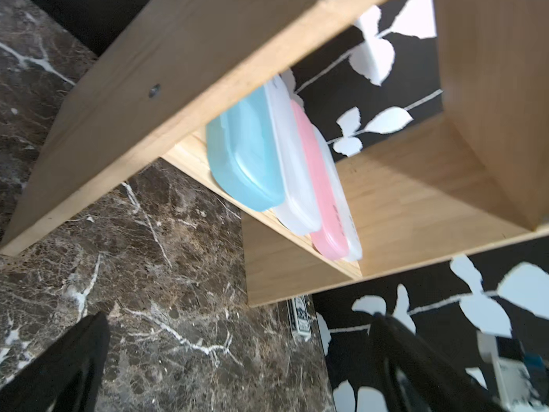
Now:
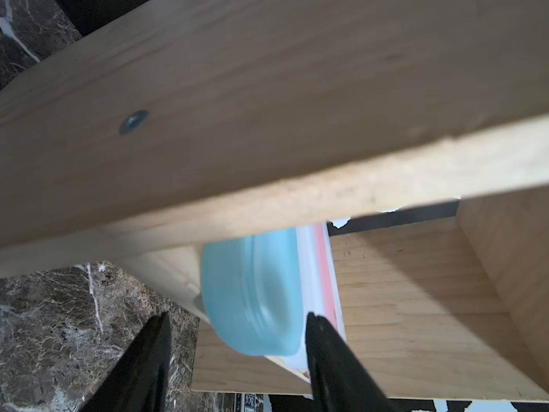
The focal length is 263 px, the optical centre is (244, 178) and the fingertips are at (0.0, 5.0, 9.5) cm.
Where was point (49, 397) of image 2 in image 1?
[148, 306]
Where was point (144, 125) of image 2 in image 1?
[160, 89]
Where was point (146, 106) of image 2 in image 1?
[157, 81]
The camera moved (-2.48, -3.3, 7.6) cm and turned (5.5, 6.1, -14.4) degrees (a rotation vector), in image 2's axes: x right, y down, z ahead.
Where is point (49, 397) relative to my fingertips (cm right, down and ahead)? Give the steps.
Match in image 1: (148, 306)
Lens distortion: small
With the camera's turn undone = (148, 306) rotated by (-5.5, -6.1, 14.4) degrees = (73, 311)
Parallax in y = 311 − 397 = -86 px
Pixels from centre = 311 − 178 = 133 px
Depth = (focal length × move down − pixels from centre × move ahead) / parallax = (263 × (-3.3) − 133 × 7.6) / (-86) = (-867.9 − 1010.8) / (-86) = -1878.7 / (-86) = 21.8 cm
Right of the camera ≈ -16.1 cm
Down from the camera ≈ 17.0 cm
From the fingertips = (right, down, depth) − fingertips = (-16.1, 17.0, 21.8) − (0.0, 5.0, 9.5) = (-16.1, 12.0, 12.3) cm
Between the fingers? no
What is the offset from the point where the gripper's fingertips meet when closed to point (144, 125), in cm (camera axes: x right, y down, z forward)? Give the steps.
Match in image 1: (160, 89)
Lens distortion: small, but non-square pixels can throw off triangulation
Depth by eye ≈ 7.7 cm
Right of the camera = (x − centre x) × depth / focal length = (144 − 244) × 7.7 / 263 = -2.9 cm
Down from the camera = (y − centre y) × depth / focal length = (125 − 178) × 7.7 / 263 = -1.6 cm
From the fingertips = (right, down, depth) − fingertips = (-2.9, -1.6, 7.7) − (0.0, 5.0, 9.5) = (-2.9, -6.6, -1.8) cm
Between the fingers? no
